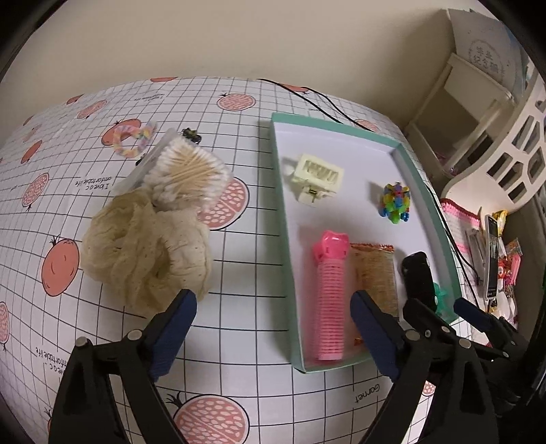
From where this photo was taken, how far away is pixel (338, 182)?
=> 20.8 cm
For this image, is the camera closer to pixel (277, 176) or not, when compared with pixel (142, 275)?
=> nope
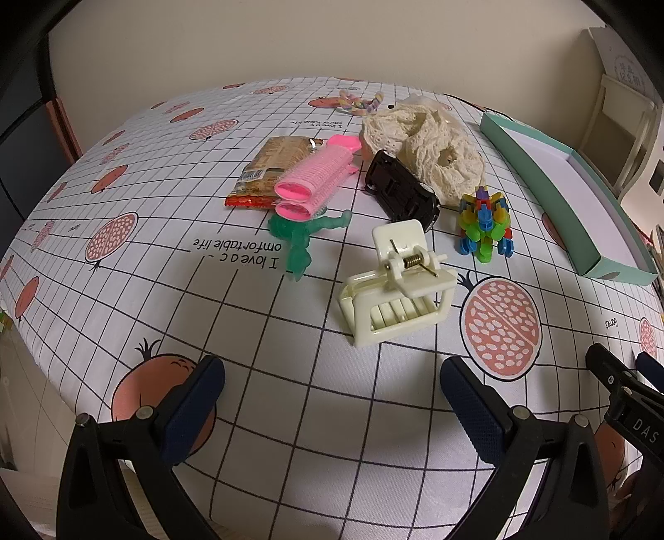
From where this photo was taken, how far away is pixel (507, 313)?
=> 12.7 cm
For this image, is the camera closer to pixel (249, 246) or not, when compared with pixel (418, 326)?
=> nope
